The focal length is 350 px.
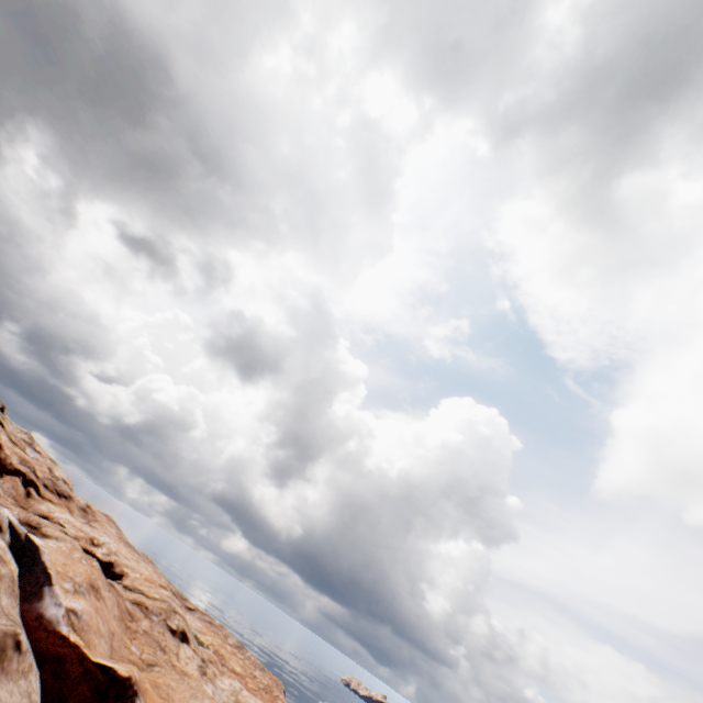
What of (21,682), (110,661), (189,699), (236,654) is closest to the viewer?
(21,682)

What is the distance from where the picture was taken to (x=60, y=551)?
24.2m

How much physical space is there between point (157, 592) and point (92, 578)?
36.0 feet

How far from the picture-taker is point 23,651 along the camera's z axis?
15.6m

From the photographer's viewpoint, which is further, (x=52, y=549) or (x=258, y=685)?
(x=258, y=685)

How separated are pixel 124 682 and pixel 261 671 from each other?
129 feet

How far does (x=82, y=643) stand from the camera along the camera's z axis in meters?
19.8

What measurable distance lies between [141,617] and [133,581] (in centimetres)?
627

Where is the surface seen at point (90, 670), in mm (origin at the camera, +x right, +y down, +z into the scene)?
(-14252, 17433, 19203)

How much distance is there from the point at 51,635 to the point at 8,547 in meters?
5.73

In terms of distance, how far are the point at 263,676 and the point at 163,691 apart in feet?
107

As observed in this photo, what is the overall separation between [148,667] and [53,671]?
870cm

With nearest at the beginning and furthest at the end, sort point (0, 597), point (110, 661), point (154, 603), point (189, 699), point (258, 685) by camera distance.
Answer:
point (0, 597), point (110, 661), point (189, 699), point (154, 603), point (258, 685)

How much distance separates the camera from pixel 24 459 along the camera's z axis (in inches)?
1625

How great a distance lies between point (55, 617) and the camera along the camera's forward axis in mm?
20016

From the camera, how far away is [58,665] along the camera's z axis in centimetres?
1919

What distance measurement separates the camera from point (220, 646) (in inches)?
1866

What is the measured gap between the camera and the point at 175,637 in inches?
1212

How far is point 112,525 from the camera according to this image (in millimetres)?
50281

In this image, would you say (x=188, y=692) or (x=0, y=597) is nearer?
(x=0, y=597)

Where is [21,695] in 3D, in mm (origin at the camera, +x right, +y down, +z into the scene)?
(-13756, 14351, 14648)

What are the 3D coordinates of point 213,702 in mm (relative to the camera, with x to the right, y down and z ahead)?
(-10264, 26131, 26172)

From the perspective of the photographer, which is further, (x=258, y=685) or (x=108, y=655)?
(x=258, y=685)
